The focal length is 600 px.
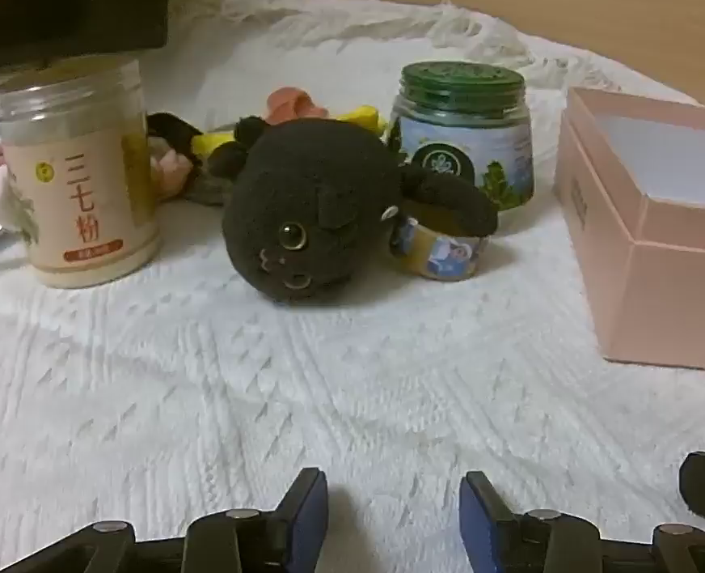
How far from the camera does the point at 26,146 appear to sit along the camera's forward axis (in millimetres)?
244

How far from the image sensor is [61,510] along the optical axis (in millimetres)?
161

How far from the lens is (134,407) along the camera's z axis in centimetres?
20.3

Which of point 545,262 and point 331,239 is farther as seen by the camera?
point 545,262

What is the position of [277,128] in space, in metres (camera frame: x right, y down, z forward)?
(-0.033, -0.069, 0.256)

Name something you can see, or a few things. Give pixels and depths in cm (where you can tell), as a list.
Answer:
- clear jar [82,175]
- small printed tin [444,248]: 26.8 cm
- black plush toy [304,215]: 23.2 cm
- green-lidded jar [462,130]: 28.6 cm
- white woven blanket [146,393]: 21.0 cm

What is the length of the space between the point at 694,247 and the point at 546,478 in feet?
0.327

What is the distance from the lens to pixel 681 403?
19.9cm

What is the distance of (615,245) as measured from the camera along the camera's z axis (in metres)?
0.219

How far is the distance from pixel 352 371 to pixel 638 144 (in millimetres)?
257

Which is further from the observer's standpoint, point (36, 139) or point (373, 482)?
point (36, 139)

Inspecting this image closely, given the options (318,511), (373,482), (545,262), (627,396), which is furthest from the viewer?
(545,262)

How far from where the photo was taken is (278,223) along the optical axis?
23.3 centimetres

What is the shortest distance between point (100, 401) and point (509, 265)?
197mm

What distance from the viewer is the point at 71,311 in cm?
26.1

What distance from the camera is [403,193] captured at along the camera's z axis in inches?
11.11

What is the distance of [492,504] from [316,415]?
9.1cm

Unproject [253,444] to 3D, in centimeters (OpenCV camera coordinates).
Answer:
(-3.2, 5.0, 18.7)
